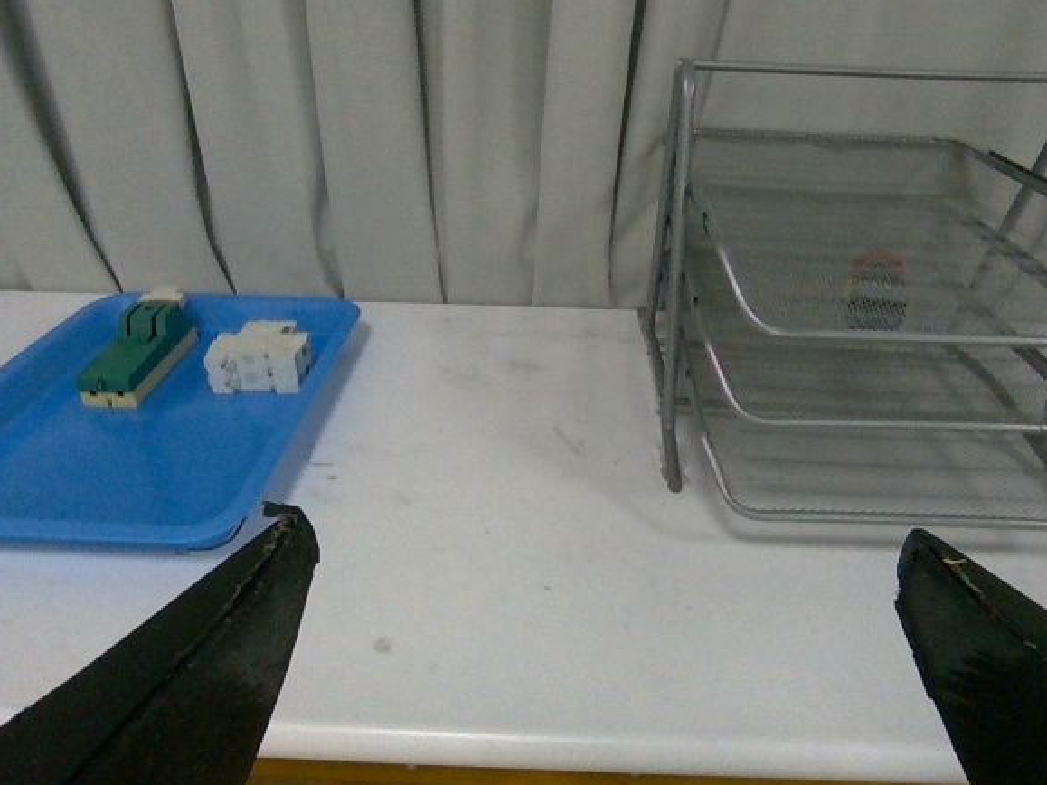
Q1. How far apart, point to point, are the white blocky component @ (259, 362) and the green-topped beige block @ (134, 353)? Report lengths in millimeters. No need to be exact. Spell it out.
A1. One hundred nine millimetres

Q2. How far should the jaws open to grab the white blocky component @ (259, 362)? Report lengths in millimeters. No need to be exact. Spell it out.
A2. Eighty-four millimetres

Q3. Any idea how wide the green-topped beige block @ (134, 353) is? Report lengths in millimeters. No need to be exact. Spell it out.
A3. Fifty-six millimetres

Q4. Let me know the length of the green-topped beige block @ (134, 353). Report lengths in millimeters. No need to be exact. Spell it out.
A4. One hundred twenty-one millimetres

